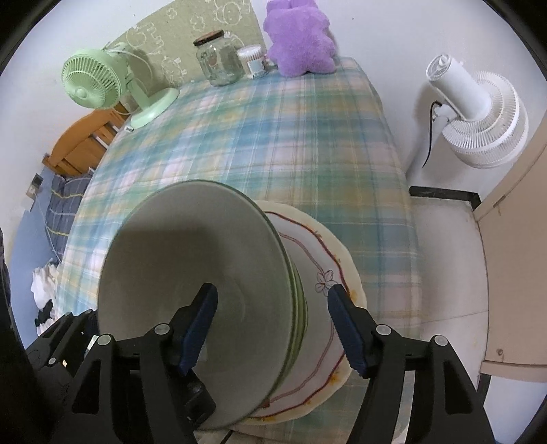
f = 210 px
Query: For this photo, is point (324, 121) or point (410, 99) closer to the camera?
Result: point (324, 121)
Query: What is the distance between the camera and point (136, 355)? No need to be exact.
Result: 6 cm
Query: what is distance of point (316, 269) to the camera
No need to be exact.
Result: 15 cm
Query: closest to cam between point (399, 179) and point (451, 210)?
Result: point (399, 179)
